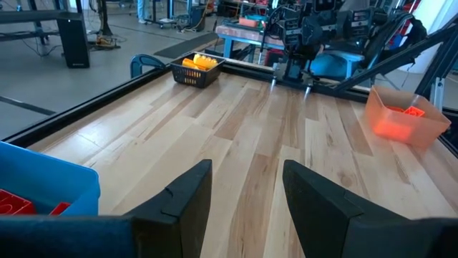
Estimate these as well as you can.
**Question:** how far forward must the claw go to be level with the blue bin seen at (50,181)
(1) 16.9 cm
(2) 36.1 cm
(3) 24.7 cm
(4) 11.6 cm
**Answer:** 4

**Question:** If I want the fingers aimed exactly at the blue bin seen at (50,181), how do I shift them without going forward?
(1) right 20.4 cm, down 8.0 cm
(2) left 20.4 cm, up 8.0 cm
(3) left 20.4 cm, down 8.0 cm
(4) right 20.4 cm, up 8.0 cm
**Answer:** 3

